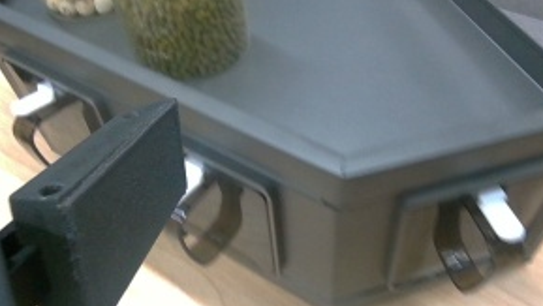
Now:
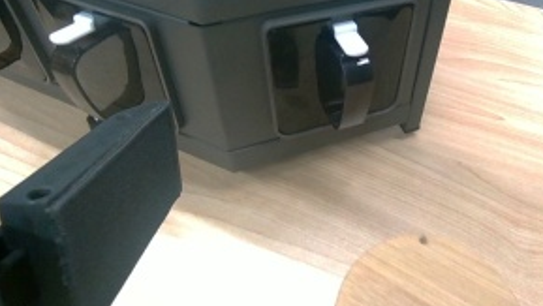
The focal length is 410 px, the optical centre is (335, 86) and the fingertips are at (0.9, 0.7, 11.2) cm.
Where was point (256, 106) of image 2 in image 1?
[372, 266]
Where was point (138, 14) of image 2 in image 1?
[255, 175]
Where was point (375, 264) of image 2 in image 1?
out of view
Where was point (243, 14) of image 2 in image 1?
[382, 192]
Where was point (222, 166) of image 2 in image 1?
out of view
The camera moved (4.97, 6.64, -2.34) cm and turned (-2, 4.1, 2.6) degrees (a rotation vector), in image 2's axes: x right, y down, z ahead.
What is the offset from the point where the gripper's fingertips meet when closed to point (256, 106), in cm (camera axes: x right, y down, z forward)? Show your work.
Match in image 1: (372, 266)
Lens distortion: small
Without the rotation = (372, 266) rotated by (2, -4.1, -2.6) degrees = (350, 247)
Parallax in y = 247 - 106 = 141 px
Pixels from centre = 247 - 86 = 161 px
Depth = (focal length * move down - pixels from centre * move ahead) / parallax = (410 * 6.64 - 161 * (-2.34)) / 141 = (2722.4 - (-376.74)) / 141 = 3099.14 / 141 = 22.0 cm
Right of the camera = (x - centre x) * depth / focal length = (256 - 335) * 22.0 / 410 = -4.2 cm
Down from the camera = (y - centre y) * depth / focal length = (106 - 86) * 22.0 / 410 = 1.1 cm
From the fingertips = (right, down, depth) - fingertips = (-4.2, 1.1, 22.0) - (0.9, 0.7, 11.2) = (-5.1, 0.4, 10.8) cm
Between the fingers? no
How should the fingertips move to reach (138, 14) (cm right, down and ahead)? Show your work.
Match in image 1: (255, 175)
Lens distortion: small
Without the rotation = (255, 175) rotated by (2, -4.1, -2.6) degrees = (229, 166)
Parallax in y = 166 - 14 = 152 px
Pixels from centre = 166 - 86 = 80 px
Depth = (focal length * move down - pixels from centre * move ahead) / parallax = (410 * 6.64 - 80 * (-2.34)) / 152 = (2722.4 - (-187.2)) / 152 = 2909.6 / 152 = 19.1 cm
Right of the camera = (x - centre x) * depth / focal length = (138 - 335) * 19.1 / 410 = -9.2 cm
Down from the camera = (y - centre y) * depth / focal length = (14 - 86) * 19.1 / 410 = -3.4 cm
From the fingertips = (right, down, depth) - fingertips = (-9.2, -3.4, 19.1) - (0.9, 0.7, 11.2) = (-10.1, -4.1, 7.9) cm
Between the fingers? no
